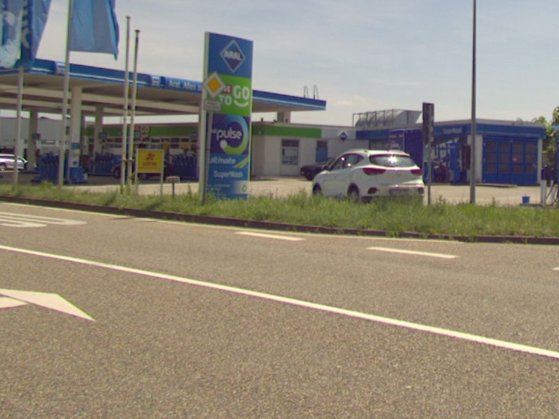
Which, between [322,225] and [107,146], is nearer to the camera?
[322,225]

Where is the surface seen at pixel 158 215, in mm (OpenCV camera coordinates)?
(-2391, 82, 15783)

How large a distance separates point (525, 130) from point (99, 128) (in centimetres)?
2963

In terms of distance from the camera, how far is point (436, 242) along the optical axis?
39.7 ft

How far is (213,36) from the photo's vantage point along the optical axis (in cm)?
1662

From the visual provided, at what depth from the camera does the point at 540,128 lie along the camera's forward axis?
147 ft

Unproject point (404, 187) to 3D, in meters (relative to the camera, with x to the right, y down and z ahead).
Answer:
(3.08, -0.50, 18.20)

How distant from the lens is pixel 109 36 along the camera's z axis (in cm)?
2172

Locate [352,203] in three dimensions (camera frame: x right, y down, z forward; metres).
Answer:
(1.61, -0.12, 16.35)

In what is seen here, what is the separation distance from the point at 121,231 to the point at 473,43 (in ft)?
32.1

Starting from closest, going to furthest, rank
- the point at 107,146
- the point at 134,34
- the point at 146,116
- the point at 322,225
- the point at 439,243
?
the point at 439,243 < the point at 322,225 < the point at 134,34 < the point at 146,116 < the point at 107,146

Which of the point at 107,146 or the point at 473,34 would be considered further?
the point at 107,146

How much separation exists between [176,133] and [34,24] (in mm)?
36057

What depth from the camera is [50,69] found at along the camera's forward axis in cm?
3610

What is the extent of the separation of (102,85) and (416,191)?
1058 inches

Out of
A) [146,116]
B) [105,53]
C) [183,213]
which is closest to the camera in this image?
[183,213]

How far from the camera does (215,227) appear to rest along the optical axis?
14474 mm

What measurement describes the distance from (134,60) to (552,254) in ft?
42.0

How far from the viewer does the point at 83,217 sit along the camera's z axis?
56.5ft

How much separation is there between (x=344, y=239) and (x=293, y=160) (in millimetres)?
41931

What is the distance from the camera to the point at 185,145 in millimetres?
59058

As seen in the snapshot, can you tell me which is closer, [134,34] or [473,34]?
[473,34]

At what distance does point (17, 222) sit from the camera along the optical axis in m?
15.7
